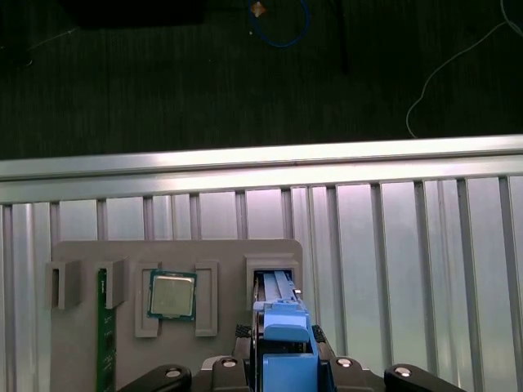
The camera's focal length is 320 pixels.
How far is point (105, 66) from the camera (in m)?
1.09
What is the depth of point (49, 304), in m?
0.24
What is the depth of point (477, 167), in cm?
29.3
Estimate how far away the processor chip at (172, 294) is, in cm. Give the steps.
Actual size ≈ 3.6 cm
Edges: (171, 318), (173, 272)
Size in the image = √((173 - 171)² + (318 - 272)²) = 46 px
Depth = focal length × actual size / size in the image = 320 × 3.6 / 46 = 25.0 cm
